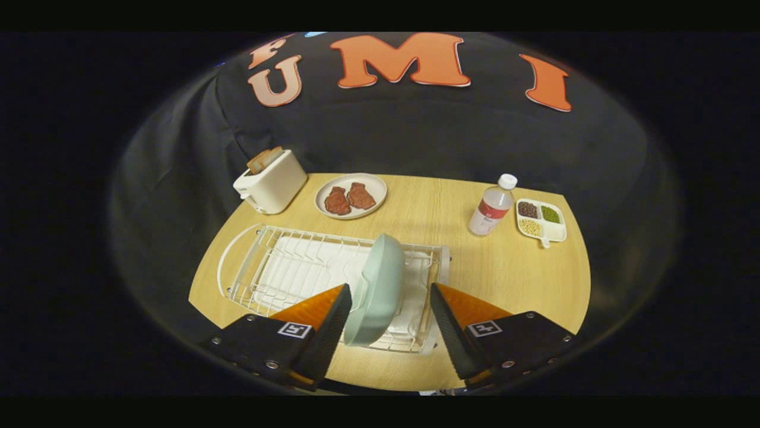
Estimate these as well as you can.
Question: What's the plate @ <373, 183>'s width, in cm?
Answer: Close to 20 cm.

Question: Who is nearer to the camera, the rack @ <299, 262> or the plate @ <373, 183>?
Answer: I'd say the rack.

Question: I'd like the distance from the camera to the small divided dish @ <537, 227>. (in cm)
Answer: That's 37 cm.

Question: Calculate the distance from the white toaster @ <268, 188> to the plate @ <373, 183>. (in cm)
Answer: roughly 29 cm

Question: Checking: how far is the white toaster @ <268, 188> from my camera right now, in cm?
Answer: It's roughly 44 cm from the lens.

